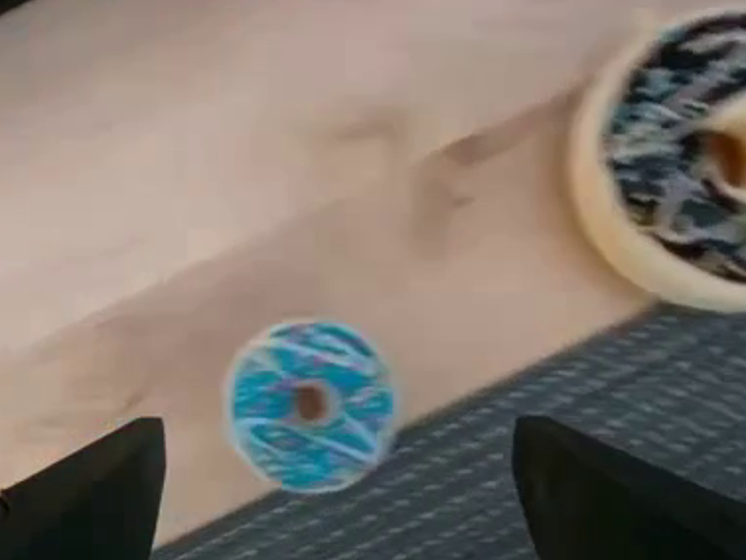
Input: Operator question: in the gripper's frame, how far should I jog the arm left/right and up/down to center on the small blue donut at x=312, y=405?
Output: Left: 0.3cm, down: 2.2cm.
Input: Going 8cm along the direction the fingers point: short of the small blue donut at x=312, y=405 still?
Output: No.
